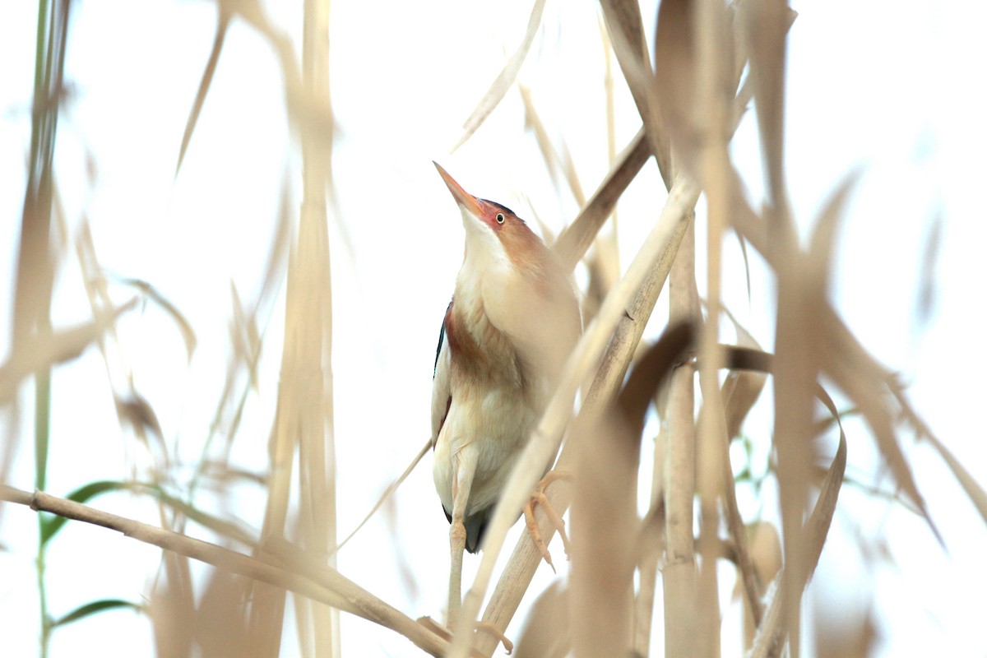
Question: Say the depth of the bird at pixel [494, 367].
Answer: The camera is 67.3 centimeters from the bird at pixel [494, 367].

Question: What's the straight distance from the bird at pixel [494, 367] over to the spot at [311, 547]?
Answer: roughly 32.3 centimeters

Question: Quick one: how much further out is the spot at [514, 415] than the spot at [773, 162]?
Answer: Estimated 33.1 centimeters.

Question: Give me the range from the camera to the spot at [498, 349].
Answer: Somewhere near 66.5 centimeters.

Question: Now find how far the spot at [514, 415] is from the spot at [498, 349].
Answer: Looks like 3.6 centimeters.

Question: how far away is the spot at [311, 547] from the camera in this shot
Answer: That's 35.6 centimeters.

